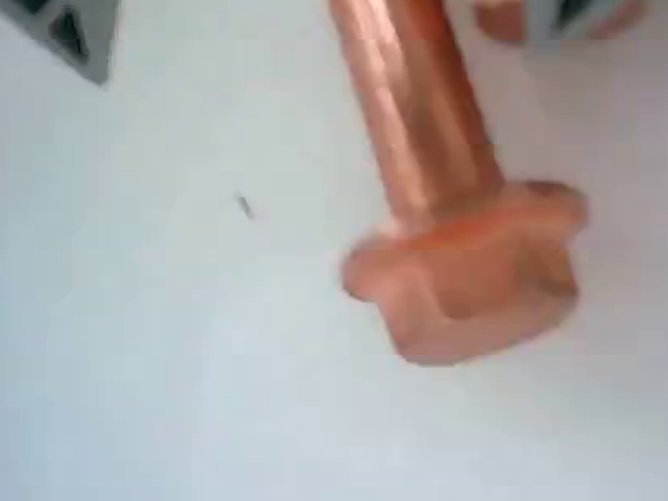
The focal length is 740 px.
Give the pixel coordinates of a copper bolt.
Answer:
[402,82]

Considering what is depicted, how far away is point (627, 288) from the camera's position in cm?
16.3

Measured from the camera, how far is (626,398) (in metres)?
0.17

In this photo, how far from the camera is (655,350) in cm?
16.8

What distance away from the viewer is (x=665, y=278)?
165mm

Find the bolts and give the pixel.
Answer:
(411, 115)

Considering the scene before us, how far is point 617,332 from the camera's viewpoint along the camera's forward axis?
0.17m

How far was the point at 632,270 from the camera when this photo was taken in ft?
0.53
